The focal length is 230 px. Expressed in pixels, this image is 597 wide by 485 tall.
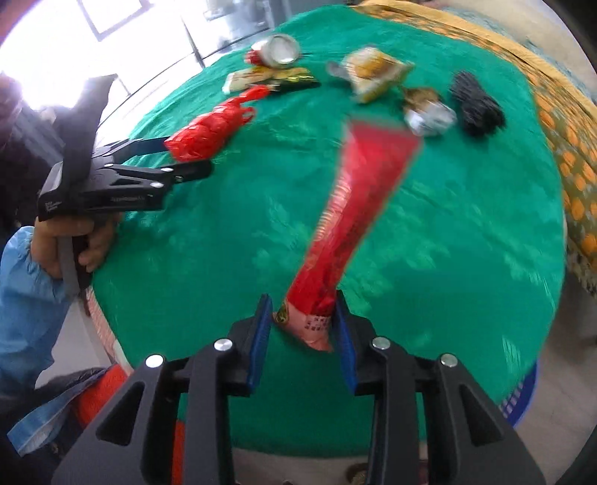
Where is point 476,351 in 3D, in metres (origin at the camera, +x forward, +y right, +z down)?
(0.096, 0.107, 0.063)

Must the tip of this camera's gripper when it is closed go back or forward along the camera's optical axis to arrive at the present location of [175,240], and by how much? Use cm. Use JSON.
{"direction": "forward", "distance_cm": 3.7}

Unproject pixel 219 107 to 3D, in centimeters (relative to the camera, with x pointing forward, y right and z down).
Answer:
(19.2, -8.0, -14.2)

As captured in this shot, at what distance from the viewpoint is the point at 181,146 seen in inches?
7.15

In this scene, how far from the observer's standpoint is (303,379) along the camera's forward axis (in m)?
0.112

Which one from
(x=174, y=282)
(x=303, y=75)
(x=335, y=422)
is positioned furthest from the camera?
(x=303, y=75)

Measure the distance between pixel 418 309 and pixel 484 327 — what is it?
0.050 meters

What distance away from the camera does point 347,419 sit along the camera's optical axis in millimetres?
98

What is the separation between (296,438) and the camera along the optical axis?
0.318 feet

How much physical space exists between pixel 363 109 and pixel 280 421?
0.888 ft

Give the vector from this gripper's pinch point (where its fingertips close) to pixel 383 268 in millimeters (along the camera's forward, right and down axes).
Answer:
(1, 50, -24)

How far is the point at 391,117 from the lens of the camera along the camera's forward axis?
0.620ft

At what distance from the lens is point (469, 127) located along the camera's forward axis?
16.2cm

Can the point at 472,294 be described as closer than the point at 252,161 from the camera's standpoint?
Yes

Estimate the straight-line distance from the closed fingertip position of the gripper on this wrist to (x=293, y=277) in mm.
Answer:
20

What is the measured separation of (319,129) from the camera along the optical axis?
0.192 meters

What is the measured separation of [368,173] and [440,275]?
0.086m

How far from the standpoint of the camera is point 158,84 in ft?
6.296

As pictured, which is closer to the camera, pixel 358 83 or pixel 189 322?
pixel 189 322

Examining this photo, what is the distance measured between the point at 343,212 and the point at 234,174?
0.129 metres

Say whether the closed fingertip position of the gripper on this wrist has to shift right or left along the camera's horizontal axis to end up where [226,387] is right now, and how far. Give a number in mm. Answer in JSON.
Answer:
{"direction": "left", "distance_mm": 25}

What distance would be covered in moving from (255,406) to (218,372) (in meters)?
0.070

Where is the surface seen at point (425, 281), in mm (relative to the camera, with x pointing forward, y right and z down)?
(122, 76, 20)

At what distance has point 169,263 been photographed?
0.158m

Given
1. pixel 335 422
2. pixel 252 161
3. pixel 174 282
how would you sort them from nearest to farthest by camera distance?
pixel 335 422 < pixel 174 282 < pixel 252 161

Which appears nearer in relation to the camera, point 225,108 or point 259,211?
point 259,211
